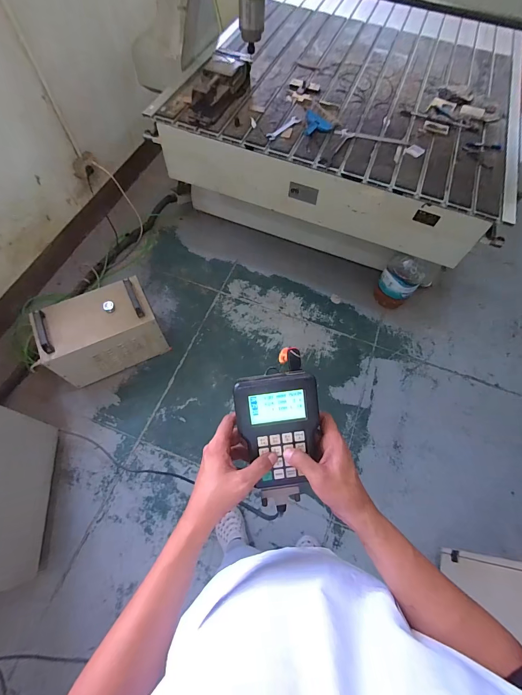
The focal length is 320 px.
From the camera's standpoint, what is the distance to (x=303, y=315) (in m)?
1.81

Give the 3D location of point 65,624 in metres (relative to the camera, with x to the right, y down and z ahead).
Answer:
(-0.732, 1.037, 1.194)

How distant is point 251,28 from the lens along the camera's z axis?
1214mm

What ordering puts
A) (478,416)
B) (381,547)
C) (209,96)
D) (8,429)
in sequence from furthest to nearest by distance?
(478,416), (209,96), (8,429), (381,547)

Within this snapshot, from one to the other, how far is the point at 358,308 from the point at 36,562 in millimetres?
1874

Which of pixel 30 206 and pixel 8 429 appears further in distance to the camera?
pixel 30 206

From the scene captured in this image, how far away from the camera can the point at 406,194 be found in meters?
1.18

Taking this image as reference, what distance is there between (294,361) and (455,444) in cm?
153.8

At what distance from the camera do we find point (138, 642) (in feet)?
1.05

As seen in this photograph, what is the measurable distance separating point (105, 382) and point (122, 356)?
20.0cm

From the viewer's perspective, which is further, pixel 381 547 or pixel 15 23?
pixel 15 23

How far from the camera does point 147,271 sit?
189.8 cm

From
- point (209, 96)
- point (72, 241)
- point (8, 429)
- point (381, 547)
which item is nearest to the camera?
point (381, 547)

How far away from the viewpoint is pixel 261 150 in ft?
4.13

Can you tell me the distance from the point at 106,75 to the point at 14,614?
8.250ft

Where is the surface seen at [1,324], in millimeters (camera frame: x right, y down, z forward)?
(-1329, -117, 1635)

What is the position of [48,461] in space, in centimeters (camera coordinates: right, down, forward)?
(-85.4, 45.8, 128.1)

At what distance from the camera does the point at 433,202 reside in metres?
1.18

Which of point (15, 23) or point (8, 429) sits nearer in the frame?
point (8, 429)

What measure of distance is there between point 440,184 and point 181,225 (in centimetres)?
147.6

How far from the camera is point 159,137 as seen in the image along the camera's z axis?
1.38 m

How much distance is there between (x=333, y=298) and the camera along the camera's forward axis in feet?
6.26

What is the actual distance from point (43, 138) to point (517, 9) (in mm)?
1975
